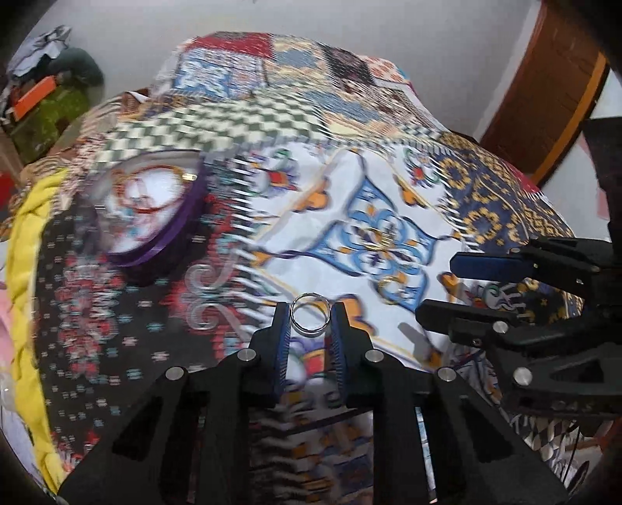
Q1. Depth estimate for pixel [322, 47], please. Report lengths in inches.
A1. Pixel [322, 47] sits about 20.7in away.

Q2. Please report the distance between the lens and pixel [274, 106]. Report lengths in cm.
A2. Around 21.9cm.

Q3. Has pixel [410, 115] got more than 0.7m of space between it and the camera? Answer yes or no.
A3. no

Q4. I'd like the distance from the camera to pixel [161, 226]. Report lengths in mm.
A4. Roughly 116mm from the viewpoint.

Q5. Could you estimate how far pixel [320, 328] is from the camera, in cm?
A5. Approximately 12.8cm.

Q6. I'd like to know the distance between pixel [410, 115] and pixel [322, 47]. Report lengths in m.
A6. Roughly 0.349m in a straight line.

